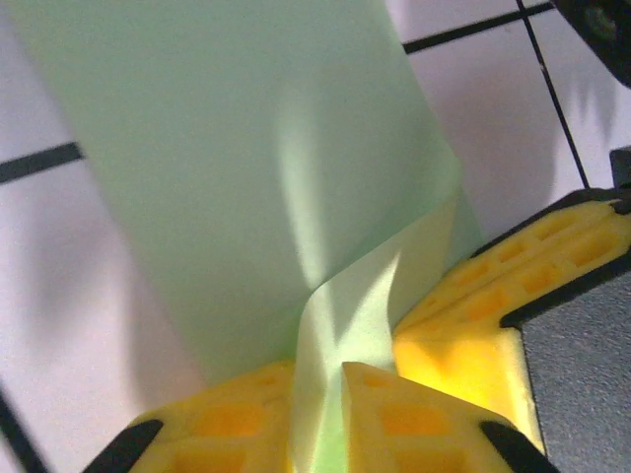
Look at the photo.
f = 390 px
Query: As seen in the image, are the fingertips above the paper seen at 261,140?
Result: no
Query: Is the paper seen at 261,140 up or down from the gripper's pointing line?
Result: up
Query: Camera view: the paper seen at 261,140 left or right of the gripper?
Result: left
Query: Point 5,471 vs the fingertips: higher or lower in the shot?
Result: lower
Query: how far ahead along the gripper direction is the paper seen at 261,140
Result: 3.0 centimeters
